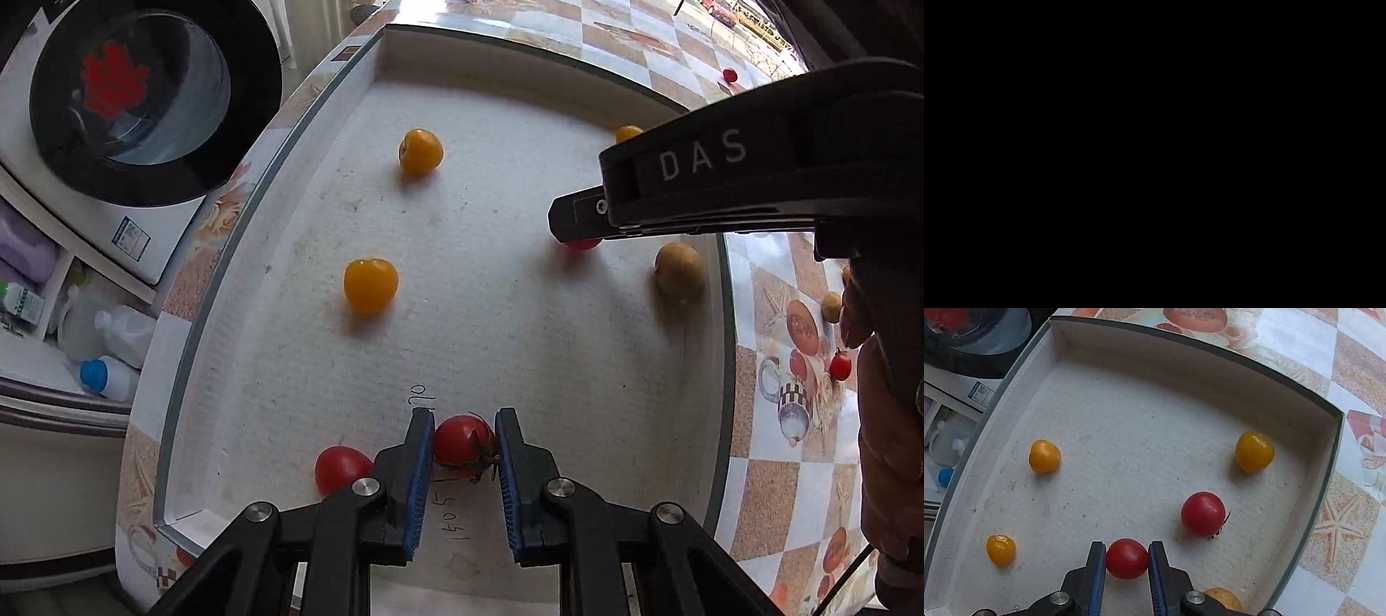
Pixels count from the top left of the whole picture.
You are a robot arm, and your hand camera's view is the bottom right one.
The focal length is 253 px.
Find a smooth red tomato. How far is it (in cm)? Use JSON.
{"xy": [1126, 558], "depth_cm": 11.8}
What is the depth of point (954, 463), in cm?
73.7
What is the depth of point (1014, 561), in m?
0.164
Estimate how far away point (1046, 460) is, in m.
0.152
